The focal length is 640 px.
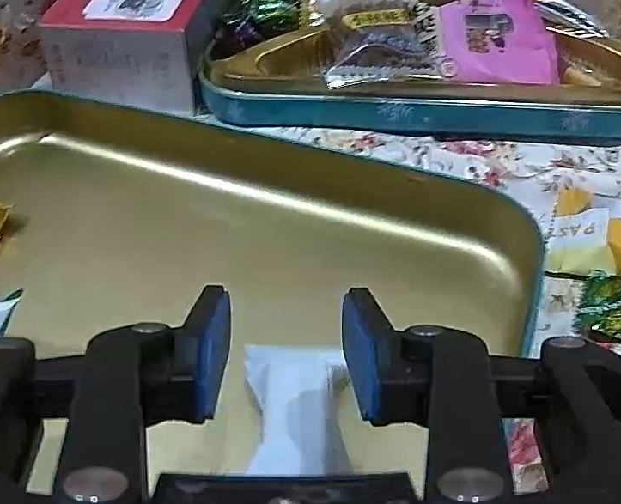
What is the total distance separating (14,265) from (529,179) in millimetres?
254

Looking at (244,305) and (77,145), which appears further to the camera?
(77,145)

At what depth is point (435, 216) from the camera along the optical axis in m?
0.282

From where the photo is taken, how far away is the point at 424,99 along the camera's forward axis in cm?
33.2

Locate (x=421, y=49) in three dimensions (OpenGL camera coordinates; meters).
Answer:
(0.061, 0.109, -0.334)

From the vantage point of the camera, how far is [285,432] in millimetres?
204

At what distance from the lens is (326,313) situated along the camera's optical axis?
26.2 cm

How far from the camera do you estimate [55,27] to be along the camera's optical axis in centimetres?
34.6

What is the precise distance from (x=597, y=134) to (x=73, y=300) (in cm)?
28.2

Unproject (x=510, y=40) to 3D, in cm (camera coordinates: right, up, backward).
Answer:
(11.6, 11.7, -33.9)

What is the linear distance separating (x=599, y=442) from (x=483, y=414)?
0.049 ft

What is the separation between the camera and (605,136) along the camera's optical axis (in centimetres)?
32.8

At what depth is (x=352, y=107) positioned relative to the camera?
338mm

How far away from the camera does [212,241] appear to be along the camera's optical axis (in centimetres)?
29.5

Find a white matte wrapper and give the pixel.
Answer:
(293, 388)

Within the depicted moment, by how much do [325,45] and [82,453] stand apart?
0.332 meters

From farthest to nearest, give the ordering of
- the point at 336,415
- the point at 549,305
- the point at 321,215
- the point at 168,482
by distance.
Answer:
1. the point at 321,215
2. the point at 549,305
3. the point at 336,415
4. the point at 168,482

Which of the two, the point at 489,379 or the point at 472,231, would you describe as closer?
the point at 489,379
